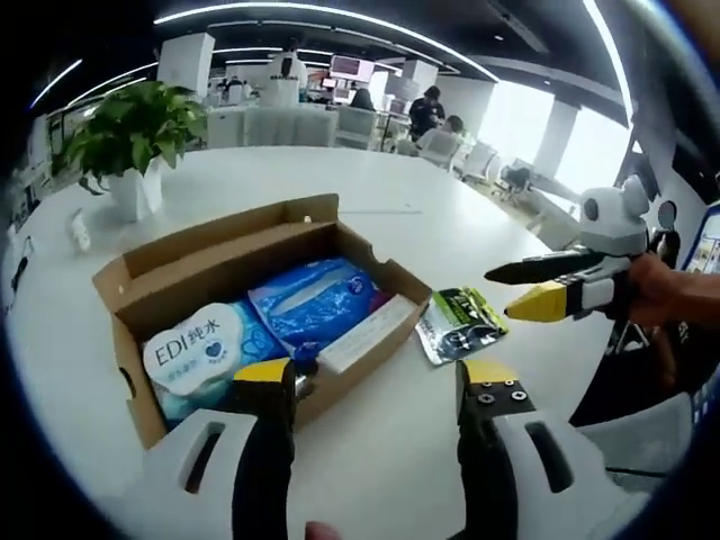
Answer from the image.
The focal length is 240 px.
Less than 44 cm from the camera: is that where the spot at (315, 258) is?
yes
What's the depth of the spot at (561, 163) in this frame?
323 cm
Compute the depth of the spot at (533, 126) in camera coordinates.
350 cm
